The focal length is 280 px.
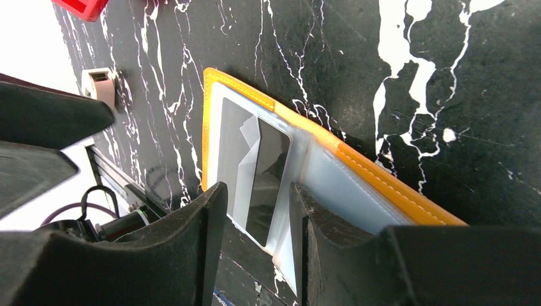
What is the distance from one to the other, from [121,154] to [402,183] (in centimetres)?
41.4

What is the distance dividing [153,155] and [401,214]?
279 millimetres

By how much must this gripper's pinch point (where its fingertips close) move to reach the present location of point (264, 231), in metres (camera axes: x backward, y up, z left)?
(-0.024, -0.030, -0.004)

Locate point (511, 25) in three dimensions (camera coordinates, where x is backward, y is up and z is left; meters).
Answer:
(-0.074, 0.036, -0.065)

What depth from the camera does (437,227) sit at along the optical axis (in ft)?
0.112

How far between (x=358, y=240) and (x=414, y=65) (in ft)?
0.206

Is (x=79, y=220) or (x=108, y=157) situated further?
(x=108, y=157)

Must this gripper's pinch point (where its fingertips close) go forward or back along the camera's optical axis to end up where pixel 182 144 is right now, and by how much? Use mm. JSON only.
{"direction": "forward", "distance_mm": 99}

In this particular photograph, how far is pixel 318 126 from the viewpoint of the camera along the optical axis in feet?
0.414

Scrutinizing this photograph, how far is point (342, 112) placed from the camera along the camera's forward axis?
120 mm

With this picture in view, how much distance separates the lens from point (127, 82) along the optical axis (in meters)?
0.304

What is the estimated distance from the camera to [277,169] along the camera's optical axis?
146mm

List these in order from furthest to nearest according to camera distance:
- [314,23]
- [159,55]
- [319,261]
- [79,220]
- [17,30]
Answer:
[17,30]
[79,220]
[159,55]
[314,23]
[319,261]

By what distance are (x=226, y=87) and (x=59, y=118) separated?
96mm

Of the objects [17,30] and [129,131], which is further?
[17,30]

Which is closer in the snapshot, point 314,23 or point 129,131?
point 314,23

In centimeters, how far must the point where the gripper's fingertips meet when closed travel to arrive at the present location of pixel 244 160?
2.2

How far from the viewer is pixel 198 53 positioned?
18.7cm

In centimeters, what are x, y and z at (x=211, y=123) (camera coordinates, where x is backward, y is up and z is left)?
(-17.8, 2.1, 3.8)

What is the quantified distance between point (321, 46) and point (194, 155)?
154 millimetres

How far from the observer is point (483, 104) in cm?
8.4

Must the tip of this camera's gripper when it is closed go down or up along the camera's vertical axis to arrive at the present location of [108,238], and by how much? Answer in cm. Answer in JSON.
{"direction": "down", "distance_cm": 8.4}

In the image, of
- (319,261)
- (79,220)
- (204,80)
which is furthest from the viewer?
(79,220)

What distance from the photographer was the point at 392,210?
0.326 ft

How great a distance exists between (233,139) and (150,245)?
0.357 ft

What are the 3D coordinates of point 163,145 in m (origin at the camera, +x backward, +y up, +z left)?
(-0.281, 0.010, 0.109)

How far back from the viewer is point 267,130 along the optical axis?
5.56 inches
